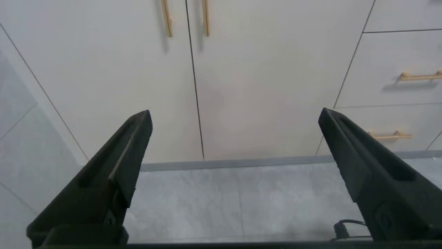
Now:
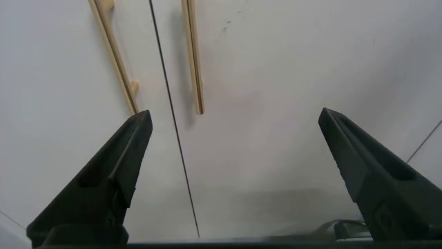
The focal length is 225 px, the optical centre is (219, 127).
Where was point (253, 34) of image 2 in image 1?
out of view
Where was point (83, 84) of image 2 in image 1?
[147, 16]
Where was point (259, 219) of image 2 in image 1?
[246, 137]
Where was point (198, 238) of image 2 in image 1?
[202, 157]
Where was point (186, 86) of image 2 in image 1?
[200, 19]
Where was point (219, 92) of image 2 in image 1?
[217, 23]
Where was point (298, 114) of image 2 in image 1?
[262, 40]
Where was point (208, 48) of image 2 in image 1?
out of view
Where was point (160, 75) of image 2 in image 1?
[186, 12]
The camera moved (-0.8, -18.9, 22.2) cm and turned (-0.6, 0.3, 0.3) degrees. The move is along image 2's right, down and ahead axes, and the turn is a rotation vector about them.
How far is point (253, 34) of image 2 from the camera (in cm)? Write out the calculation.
In image 1: out of view, so can't triangulate
Depth by eye ≈ 21.6 cm
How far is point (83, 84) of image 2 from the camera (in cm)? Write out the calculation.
In image 1: (147, 16)
Lens distortion: small
With the camera's turn undone = (147, 16) rotated by (0.6, -0.3, -0.3) degrees = (145, 13)
Shift in y = 13 - 84 = -71 px
Pixels from centre = 13 - 127 = -114 px
Depth = (focal length × move down - pixels from centre × move ahead) / shift = (225 × (-18.9) - (-114) × 22.2) / (-71) = (-4252.5 - (-2530.8)) / (-71) = -1721.7 / (-71) = 24.2 cm
